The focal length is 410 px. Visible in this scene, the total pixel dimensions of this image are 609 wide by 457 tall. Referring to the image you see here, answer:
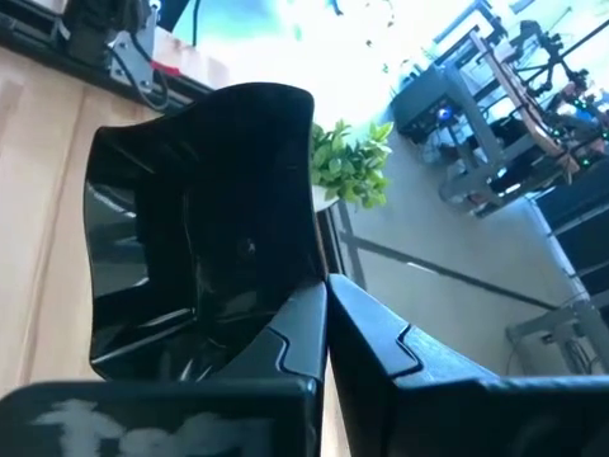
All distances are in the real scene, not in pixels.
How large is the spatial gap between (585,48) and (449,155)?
1.49 meters

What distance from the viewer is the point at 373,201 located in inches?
22.34

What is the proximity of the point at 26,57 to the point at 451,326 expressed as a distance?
2.44m

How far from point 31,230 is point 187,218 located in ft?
0.93

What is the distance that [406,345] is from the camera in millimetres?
68

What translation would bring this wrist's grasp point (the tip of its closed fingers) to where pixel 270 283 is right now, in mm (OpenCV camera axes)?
(-18, 0, 21)

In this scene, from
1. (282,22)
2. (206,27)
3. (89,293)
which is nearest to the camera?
(89,293)

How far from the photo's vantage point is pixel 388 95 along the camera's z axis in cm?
385.1

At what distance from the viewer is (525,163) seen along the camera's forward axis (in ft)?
10.90

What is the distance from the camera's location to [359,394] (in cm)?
7.6

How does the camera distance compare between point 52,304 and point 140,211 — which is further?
point 52,304

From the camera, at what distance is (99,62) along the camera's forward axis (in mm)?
468

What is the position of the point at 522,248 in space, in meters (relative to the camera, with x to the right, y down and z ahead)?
(2.098, 0.190, 4.016)

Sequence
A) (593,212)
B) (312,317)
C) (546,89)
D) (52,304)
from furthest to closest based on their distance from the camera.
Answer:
(593,212), (546,89), (52,304), (312,317)

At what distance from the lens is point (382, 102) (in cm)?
369.1

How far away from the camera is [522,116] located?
307.4cm

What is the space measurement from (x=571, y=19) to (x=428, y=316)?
3117 mm

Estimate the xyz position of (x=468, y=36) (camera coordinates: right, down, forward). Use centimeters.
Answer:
(142.6, -166.8, 358.3)

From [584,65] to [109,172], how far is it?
455.2 centimetres

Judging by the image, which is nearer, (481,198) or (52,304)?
(52,304)

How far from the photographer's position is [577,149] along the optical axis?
3.30 m

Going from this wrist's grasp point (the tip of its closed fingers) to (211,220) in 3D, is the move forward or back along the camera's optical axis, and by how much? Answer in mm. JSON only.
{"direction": "forward", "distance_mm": 33}

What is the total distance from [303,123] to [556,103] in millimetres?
3963

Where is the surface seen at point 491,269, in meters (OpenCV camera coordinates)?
(1.468, 0.324, 3.270)

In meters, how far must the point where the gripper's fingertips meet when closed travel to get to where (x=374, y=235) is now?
2.33

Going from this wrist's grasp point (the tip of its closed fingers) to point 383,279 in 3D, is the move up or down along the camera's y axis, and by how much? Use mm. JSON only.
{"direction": "down", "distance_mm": 257}

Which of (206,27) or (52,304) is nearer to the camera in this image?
(52,304)
